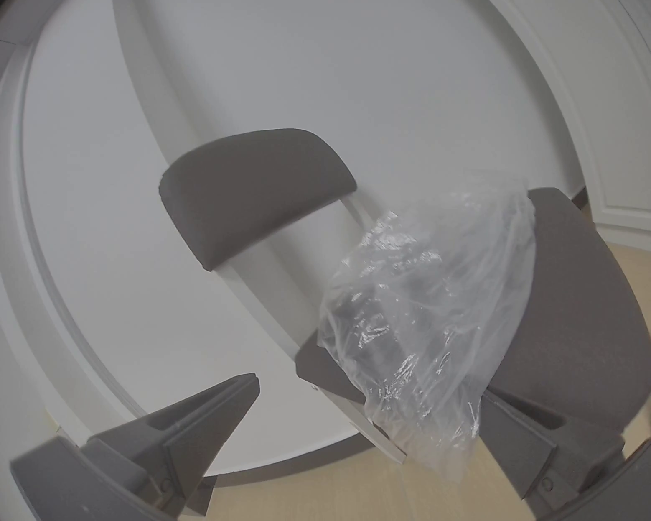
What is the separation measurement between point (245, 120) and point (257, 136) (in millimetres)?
301

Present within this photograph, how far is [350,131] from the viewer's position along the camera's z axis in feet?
1.96

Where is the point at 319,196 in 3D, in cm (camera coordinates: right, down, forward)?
(-1.3, -12.7, 42.4)

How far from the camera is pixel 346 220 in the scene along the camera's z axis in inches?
25.37

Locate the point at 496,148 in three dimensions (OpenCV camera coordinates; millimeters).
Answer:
(604, -421, 584)

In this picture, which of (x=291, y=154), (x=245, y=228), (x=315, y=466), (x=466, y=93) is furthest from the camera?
(x=466, y=93)

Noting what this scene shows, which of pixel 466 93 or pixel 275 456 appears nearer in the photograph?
pixel 275 456

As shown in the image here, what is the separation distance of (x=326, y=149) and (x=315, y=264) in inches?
12.99

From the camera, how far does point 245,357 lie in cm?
42.3

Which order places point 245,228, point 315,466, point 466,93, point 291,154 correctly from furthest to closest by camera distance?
point 466,93, point 315,466, point 291,154, point 245,228

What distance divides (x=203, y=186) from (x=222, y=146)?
9.7 centimetres

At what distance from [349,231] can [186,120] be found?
24.98 inches

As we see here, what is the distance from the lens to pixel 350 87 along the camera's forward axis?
56.7 centimetres

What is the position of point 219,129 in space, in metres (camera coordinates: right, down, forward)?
(-0.342, -0.411, 0.597)

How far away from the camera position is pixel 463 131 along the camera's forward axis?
22.80 inches

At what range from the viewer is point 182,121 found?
528mm

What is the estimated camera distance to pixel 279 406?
1.475 ft

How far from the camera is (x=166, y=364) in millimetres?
442

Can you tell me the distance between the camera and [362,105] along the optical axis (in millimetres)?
579

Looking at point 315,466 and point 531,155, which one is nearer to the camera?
point 315,466

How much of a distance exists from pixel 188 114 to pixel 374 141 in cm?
61.6

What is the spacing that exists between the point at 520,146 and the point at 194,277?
1130mm

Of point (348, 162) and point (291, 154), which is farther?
point (348, 162)
